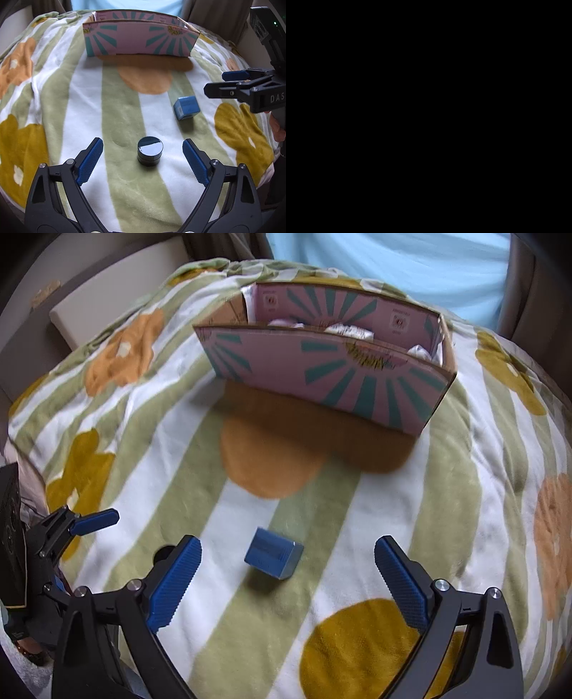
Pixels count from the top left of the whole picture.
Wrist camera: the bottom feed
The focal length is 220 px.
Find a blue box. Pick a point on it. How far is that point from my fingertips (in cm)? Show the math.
Where the fingertips would meet: pixel (288, 537), depth ≈ 12.9 cm
Blue box: pixel (274, 553), depth ≈ 17.9 cm
Forward = object depth − fingertip depth = 17.9 − 12.9 = 5.0 cm
Right of the fingertips ≈ -1.1 cm
Down from the fingertips ≈ 2.8 cm
Total distance = √(forward² + right² + down²) = √(5.0² + (-1.1)² + 2.8²) = 5.8 cm
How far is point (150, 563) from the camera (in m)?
0.203
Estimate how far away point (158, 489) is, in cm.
24.3
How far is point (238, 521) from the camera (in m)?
0.222
